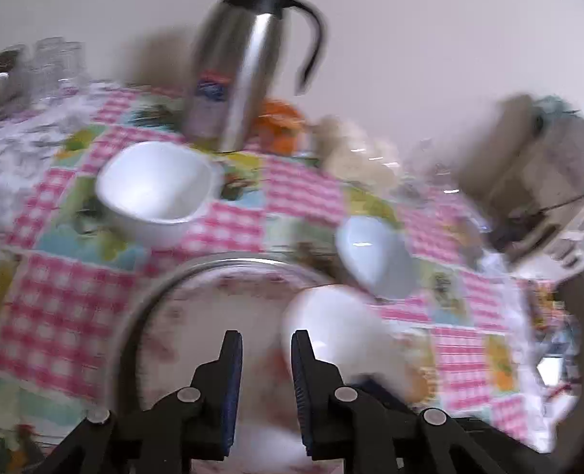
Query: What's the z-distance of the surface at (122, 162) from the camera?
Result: About 10 inches.
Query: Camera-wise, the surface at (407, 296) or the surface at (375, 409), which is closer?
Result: The surface at (375, 409).
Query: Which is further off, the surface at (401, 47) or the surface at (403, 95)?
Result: The surface at (403, 95).
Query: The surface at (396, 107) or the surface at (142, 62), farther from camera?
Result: The surface at (396, 107).
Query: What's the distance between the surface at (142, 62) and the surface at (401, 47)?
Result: About 20 inches.
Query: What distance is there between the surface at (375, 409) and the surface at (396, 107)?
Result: About 26 inches.
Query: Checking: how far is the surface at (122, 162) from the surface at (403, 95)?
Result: About 23 inches.
